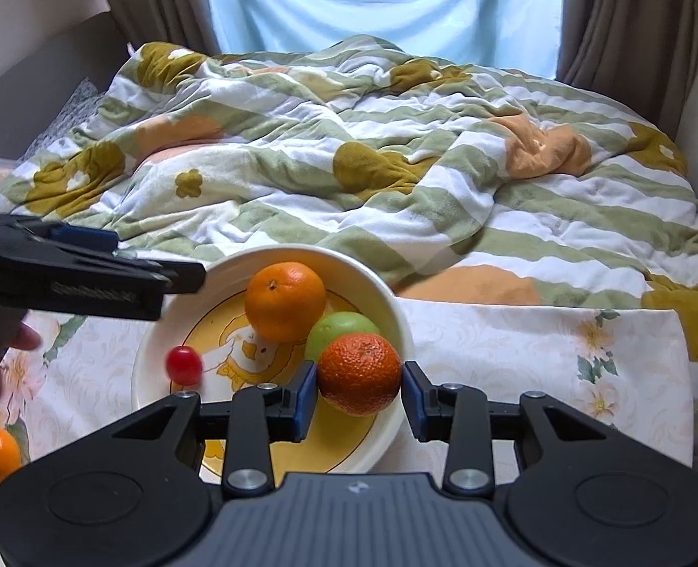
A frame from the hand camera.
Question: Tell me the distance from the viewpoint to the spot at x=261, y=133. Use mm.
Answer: 763 millimeters

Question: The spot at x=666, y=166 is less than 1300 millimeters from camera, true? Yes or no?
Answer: Yes

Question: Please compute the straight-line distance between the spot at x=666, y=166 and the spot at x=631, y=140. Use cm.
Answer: 10.6 centimeters

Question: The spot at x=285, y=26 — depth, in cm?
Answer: 119.0 centimeters

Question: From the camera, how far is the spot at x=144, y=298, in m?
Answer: 0.139 meters

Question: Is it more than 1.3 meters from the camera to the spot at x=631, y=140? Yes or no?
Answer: No

